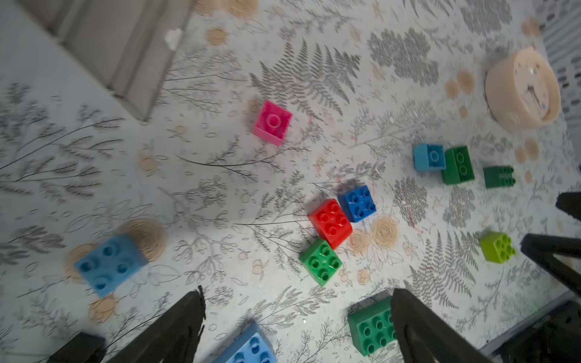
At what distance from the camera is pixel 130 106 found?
16.4 centimetres

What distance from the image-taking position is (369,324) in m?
0.22

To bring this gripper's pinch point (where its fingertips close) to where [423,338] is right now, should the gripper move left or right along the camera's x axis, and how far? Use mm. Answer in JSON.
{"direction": "right", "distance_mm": 45}

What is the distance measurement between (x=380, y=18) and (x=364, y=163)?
0.688 feet

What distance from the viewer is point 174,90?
0.676 feet

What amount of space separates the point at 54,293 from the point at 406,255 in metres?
0.35

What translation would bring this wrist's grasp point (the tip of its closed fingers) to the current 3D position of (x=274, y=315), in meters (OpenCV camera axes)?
(-0.020, 0.076, 0.114)

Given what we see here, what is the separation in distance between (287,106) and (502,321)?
42.2cm

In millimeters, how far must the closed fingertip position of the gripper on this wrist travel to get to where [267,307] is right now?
134

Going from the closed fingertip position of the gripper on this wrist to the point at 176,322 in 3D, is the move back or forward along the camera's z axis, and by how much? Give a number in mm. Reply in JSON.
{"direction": "back", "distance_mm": 22}

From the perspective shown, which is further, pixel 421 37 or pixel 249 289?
pixel 421 37

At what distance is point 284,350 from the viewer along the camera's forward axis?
0.21 meters

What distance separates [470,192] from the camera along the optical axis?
0.31 meters

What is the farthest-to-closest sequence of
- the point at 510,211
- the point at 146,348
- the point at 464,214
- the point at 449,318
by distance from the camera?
the point at 510,211, the point at 464,214, the point at 449,318, the point at 146,348

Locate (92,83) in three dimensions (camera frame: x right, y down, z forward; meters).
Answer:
(-0.182, -0.084, 0.184)

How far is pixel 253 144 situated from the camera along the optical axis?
22.4 cm

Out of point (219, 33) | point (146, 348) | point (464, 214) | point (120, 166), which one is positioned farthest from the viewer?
point (464, 214)

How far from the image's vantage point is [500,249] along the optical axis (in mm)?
288

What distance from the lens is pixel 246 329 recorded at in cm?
19.8

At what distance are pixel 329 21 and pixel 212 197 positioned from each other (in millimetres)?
260

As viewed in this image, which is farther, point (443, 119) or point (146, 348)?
point (443, 119)

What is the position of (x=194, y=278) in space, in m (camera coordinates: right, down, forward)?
(-0.093, 0.084, 0.192)

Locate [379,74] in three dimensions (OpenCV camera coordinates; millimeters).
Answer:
(119, -141, 287)

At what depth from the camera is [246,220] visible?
212mm

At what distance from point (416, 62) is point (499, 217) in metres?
0.26

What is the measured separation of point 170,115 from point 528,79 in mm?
551
